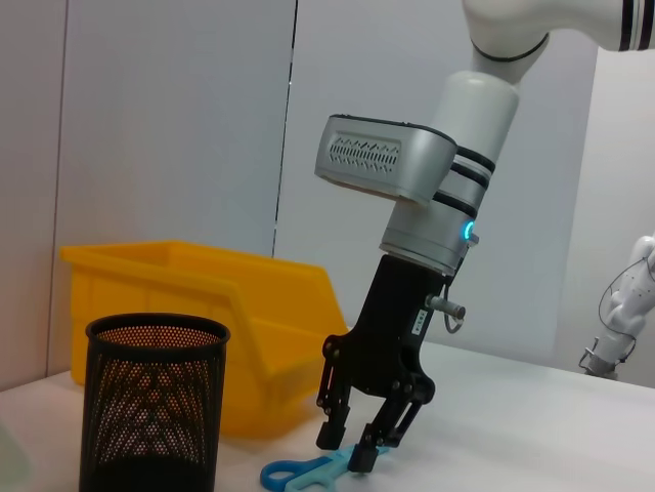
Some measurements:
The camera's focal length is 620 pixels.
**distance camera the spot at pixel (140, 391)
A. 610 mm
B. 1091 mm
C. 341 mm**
C.

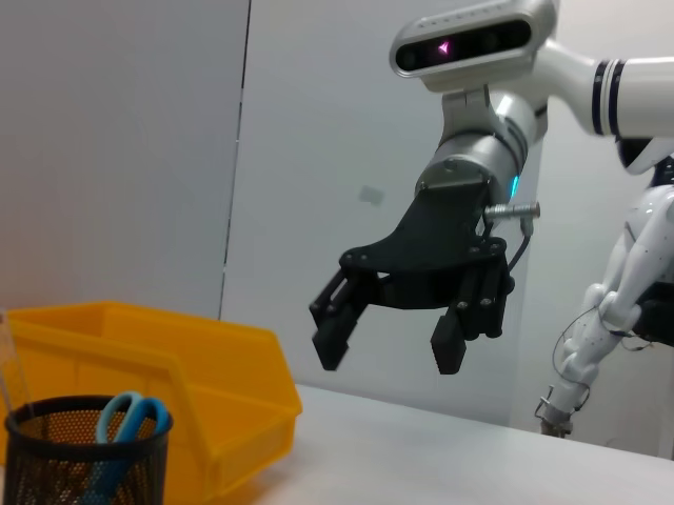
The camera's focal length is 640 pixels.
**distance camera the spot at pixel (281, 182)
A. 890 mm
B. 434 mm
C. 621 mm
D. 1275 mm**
A.

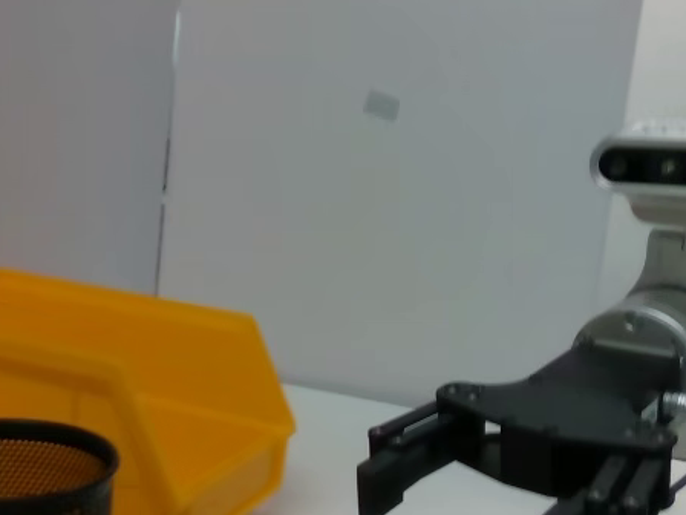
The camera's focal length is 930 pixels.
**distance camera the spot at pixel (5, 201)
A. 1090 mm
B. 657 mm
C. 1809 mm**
B.

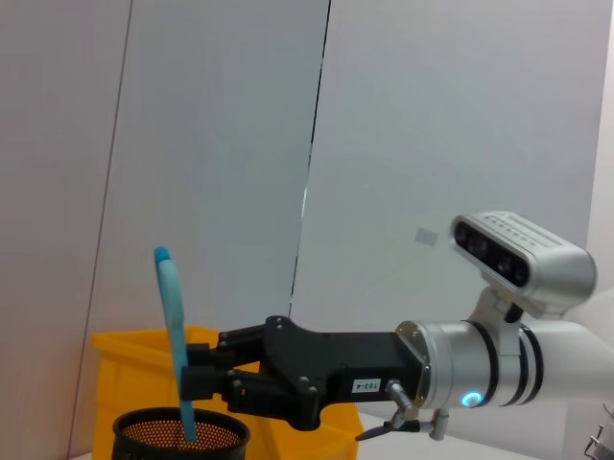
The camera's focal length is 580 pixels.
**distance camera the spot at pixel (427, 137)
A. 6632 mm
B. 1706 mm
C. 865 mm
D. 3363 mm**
C.

